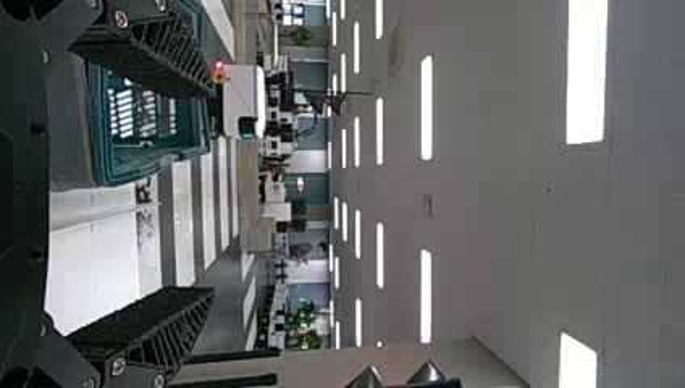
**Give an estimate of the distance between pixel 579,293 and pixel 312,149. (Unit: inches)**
About 384.0 inches.

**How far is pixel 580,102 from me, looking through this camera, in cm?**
200.8 centimeters.

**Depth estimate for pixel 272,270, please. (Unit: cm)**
Roughly 1163.5 centimeters from the viewpoint.

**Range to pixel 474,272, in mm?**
About 3285 millimeters.

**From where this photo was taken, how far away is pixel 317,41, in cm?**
I'd say 1092.2 centimeters.

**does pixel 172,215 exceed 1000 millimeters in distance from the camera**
Yes

